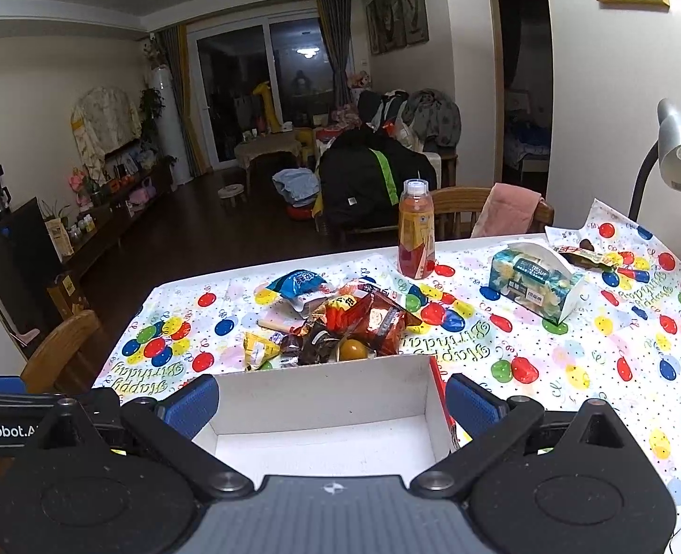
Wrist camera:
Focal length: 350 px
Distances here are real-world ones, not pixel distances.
Operator: need distance the point at (489, 440) to the point at (443, 426)
Robot: 0.29 m
Operator: Depth check: which is nearer the camera, the point at (489, 440) or the point at (274, 221)?
Robot: The point at (489, 440)
Operator: depth of the point at (406, 441)
Robot: 0.39 m
Operator: The point at (299, 53) to the point at (274, 221), how far?
Robot: 2.96 m
